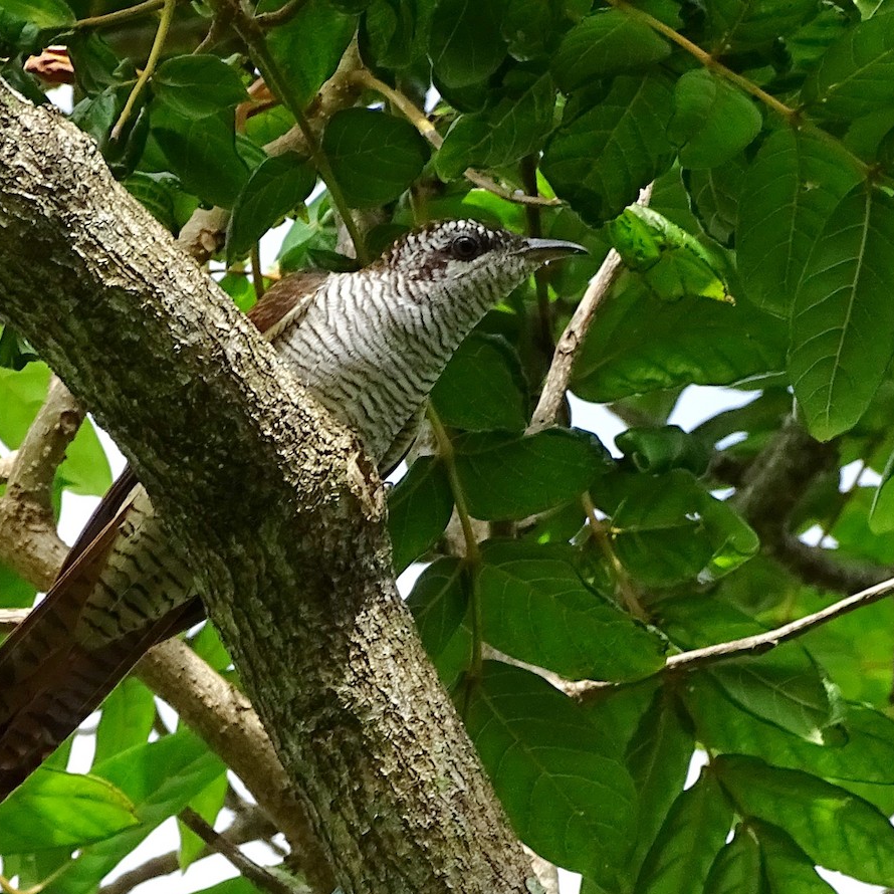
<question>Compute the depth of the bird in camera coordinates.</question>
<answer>About 55.1 centimeters</answer>
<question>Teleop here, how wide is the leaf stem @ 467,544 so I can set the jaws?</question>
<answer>About 0.3 centimeters</answer>
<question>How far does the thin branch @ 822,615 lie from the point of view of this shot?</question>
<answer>About 50.0 centimeters</answer>
